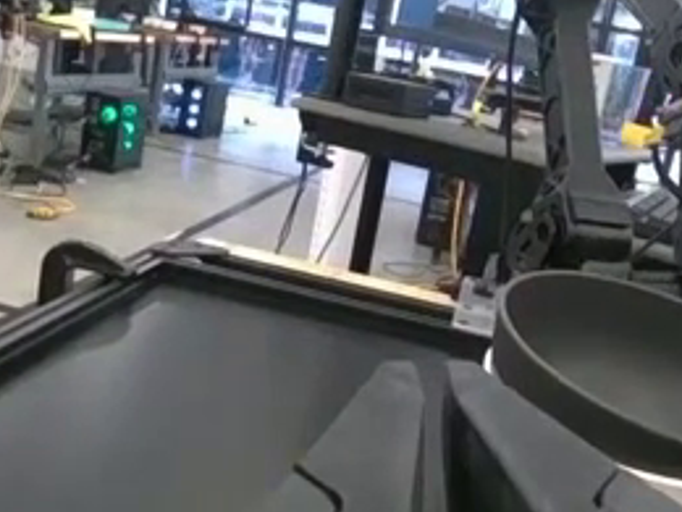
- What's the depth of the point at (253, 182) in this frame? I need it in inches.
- 207.4 inches
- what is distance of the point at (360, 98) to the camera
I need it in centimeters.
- 141.6 centimeters
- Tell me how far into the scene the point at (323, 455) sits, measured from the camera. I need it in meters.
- 0.078 meters
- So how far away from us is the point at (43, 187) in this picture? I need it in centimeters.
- 467.0 centimeters
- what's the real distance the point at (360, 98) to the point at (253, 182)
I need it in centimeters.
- 389.9 centimeters
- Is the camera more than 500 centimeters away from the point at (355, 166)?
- no
